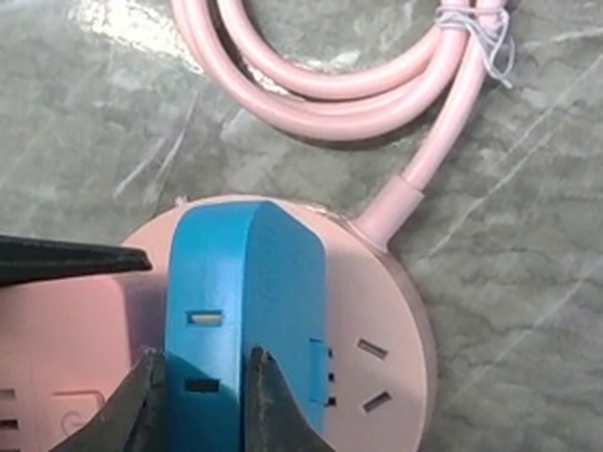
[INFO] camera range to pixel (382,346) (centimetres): 21.1
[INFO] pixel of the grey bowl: grey bowl not visible
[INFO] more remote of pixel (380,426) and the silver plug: no silver plug in this image
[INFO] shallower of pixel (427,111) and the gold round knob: not found
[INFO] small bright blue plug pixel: (242,304)
